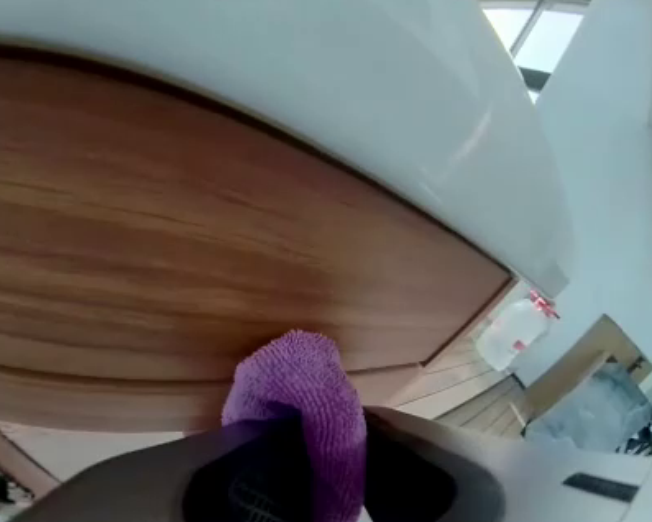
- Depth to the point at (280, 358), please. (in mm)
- about 77mm
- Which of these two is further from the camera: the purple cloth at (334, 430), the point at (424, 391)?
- the point at (424, 391)
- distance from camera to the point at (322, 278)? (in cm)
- about 8.2cm
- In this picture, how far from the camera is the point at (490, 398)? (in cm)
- about 124.8cm
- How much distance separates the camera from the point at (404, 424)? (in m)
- about 0.073m
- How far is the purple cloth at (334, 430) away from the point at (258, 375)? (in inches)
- about 1.2in
